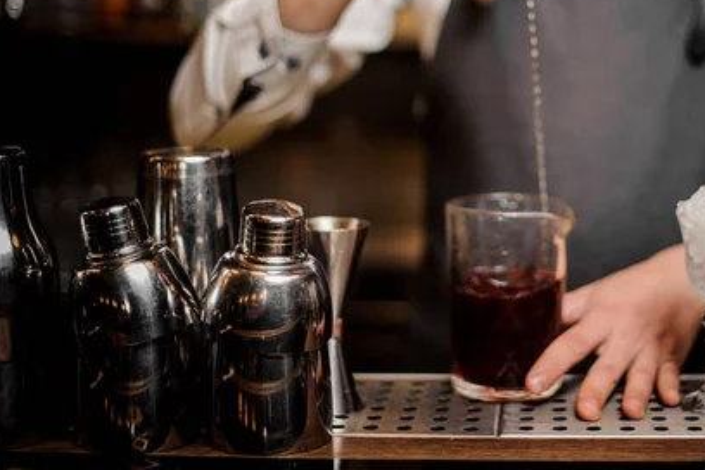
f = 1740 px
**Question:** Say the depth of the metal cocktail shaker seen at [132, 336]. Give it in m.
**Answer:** 1.140 meters.

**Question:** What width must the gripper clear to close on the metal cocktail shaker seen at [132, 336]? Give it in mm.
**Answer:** 80 millimeters.

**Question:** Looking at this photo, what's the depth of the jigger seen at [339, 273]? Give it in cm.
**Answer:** 123.6 centimeters.

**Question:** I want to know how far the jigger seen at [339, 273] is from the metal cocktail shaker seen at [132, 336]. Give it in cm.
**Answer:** 16.2 centimeters.

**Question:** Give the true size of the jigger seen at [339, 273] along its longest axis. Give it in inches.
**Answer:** 5.8 inches.

